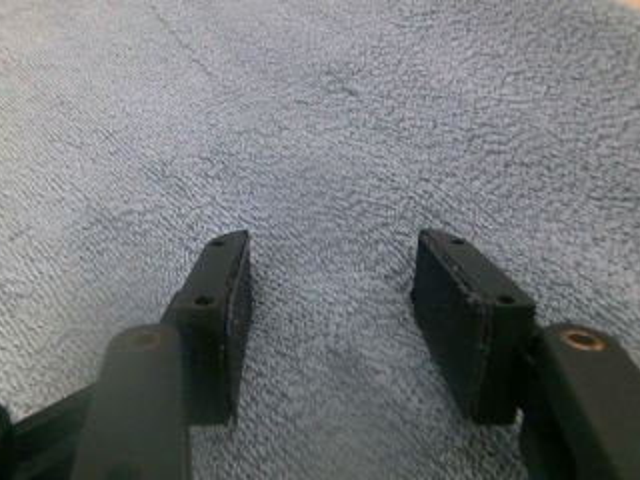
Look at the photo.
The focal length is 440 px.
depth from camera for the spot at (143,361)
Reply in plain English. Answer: Approximately 0.060 meters.
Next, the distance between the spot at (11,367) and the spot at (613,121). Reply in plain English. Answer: Somewhere around 0.180 meters.
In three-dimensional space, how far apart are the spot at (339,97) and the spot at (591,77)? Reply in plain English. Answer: Straight line: 0.081 meters.
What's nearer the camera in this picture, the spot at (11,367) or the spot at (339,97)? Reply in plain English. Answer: That would be the spot at (11,367).
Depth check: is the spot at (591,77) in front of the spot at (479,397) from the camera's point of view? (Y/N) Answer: N
